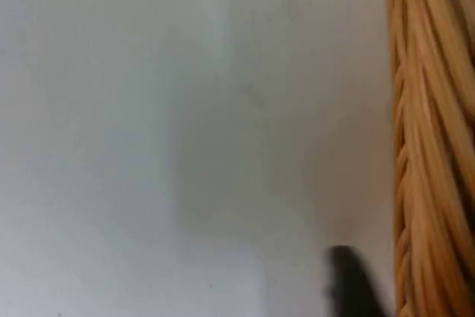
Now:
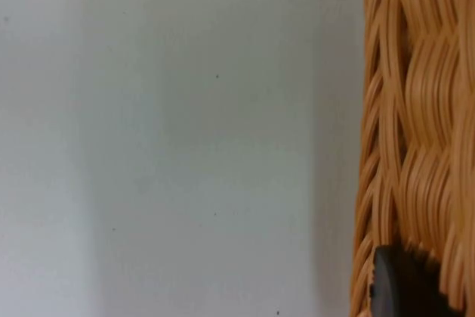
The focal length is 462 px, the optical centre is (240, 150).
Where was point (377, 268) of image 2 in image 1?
on the gripper
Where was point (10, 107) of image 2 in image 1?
out of view
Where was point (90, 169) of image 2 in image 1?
out of view
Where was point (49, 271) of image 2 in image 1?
out of view
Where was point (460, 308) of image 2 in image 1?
on the gripper
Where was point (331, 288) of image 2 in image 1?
out of view
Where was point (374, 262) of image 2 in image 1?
on the gripper
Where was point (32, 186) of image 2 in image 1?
out of view
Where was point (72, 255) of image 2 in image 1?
out of view
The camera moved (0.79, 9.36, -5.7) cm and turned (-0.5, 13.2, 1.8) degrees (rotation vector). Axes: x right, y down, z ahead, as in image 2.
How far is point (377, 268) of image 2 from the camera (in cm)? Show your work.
In image 1: it moves with the camera, so can't triangulate
Depth ~ 10.9 cm
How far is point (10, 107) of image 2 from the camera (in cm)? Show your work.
In image 1: out of view, so can't triangulate
Depth ~ 18.4 cm
